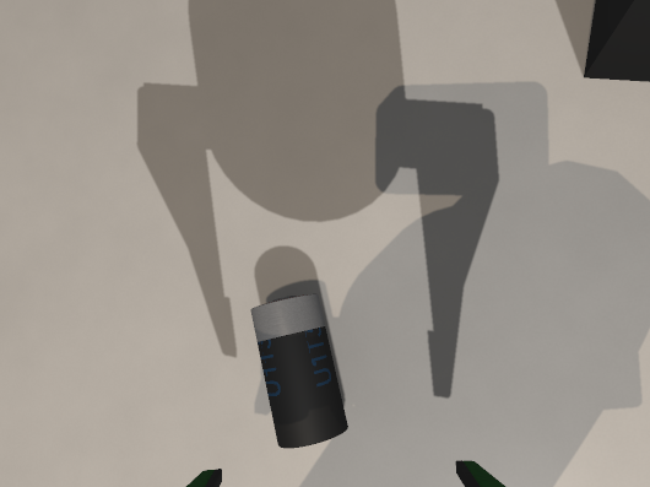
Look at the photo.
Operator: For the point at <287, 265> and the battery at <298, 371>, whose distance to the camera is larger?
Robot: point at <287, 265>
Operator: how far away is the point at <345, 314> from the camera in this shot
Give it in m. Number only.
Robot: 0.175
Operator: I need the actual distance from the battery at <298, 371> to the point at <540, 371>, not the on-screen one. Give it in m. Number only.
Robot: 0.086
